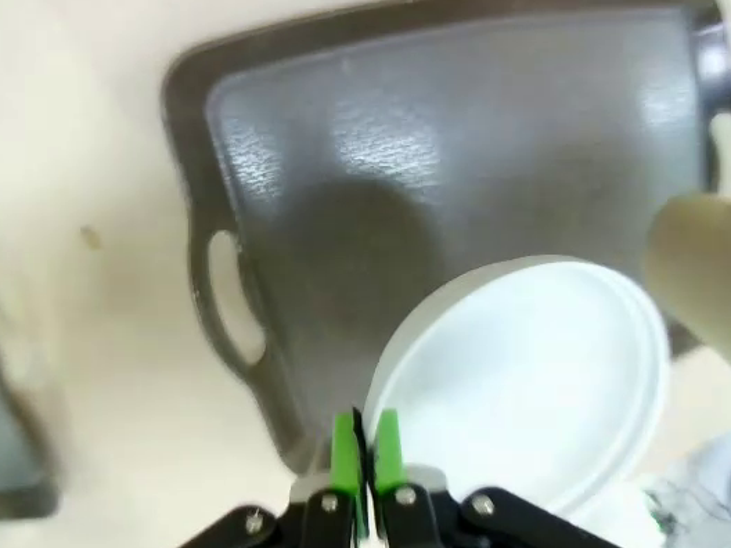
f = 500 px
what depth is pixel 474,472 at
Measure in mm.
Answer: 177
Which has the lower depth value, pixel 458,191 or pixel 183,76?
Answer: pixel 183,76
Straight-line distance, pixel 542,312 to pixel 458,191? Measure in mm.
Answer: 174
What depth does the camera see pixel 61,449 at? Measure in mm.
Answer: 301
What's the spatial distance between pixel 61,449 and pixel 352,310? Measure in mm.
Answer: 235
